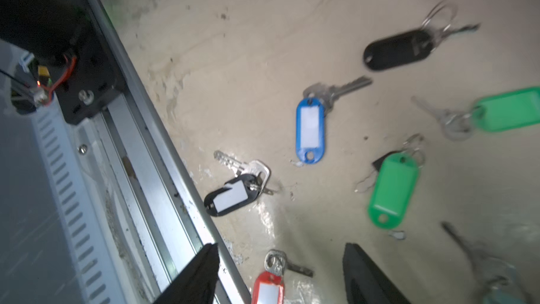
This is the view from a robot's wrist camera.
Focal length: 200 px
Along the gripper's pointing direction, the red key at pixel (266,297) lies ahead of the fingertips by 1.9 cm.
The lateral move that lines the hand up with the red key at pixel (266,297) is 1.1 cm left.
From the hand camera's perspective, the red key at pixel (266,297) is offset from the gripper centerline by 6.8 cm down.
